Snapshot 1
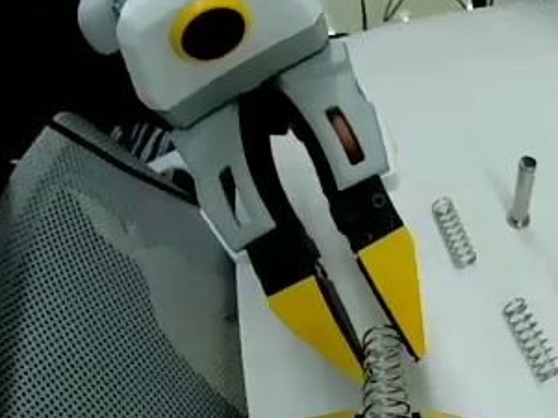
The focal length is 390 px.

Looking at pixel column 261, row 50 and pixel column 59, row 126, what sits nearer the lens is pixel column 261, row 50.
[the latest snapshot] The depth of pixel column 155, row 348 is 240 mm.
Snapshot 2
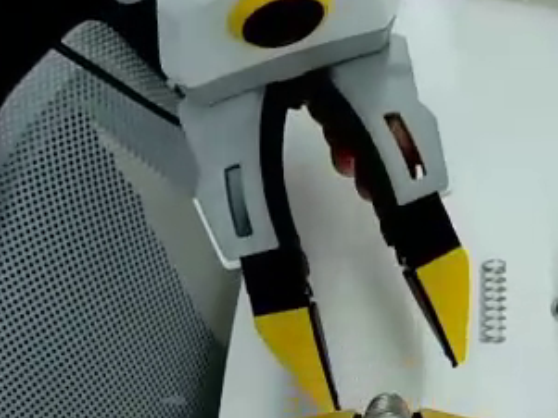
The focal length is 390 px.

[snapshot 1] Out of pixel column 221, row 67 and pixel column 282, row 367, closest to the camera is pixel column 221, row 67.
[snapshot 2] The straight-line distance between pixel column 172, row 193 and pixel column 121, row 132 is 56 mm.
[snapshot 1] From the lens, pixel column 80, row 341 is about 202 mm away.
